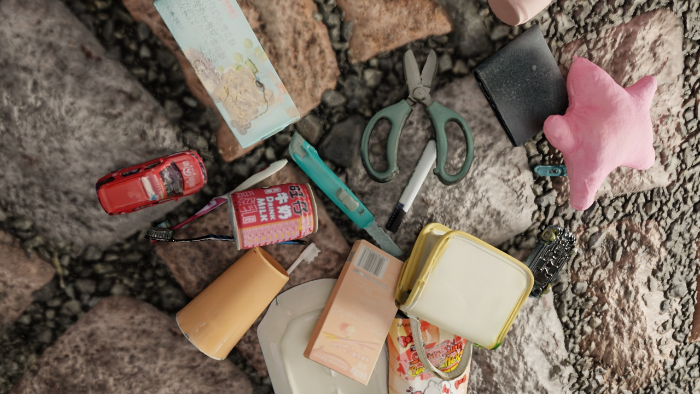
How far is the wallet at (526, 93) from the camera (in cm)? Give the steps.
Edge pixels: (498, 51), (542, 129)
Actual size parallel to the image plane ~ 11.2 cm
Size in the image = sqrt((542 - 498)**2 + (129 - 51)**2) = 90 px
Focal length ~ 500 px
Distance from the camera = focal length * actual size / size in the image = 500 * 11.2 / 90 = 62.2 cm
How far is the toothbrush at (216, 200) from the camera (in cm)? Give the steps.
Edge pixels: (162, 227), (287, 160)
Actual size parallel to the image plane ~ 16.8 cm
Size in the image = sqrt((287 - 162)**2 + (227 - 160)**2) = 142 px
Distance from the camera = focal length * actual size / size in the image = 500 * 16.8 / 142 = 59.2 cm
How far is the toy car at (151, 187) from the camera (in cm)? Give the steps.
Edge pixels: (97, 198), (205, 168)
Actual size parallel to the image plane ~ 12.5 cm
Size in the image = sqrt((205 - 97)**2 + (198 - 168)**2) = 112 px
Distance from the camera = focal length * actual size / size in the image = 500 * 12.5 / 112 = 55.8 cm
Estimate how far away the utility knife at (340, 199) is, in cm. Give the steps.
Edge pixels: (291, 140), (399, 257)
Actual size parallel to the image plane ~ 19.7 cm
Size in the image = sqrt((399 - 291)**2 + (257 - 140)**2) = 159 px
Distance from the camera = focal length * actual size / size in the image = 500 * 19.7 / 159 = 61.9 cm
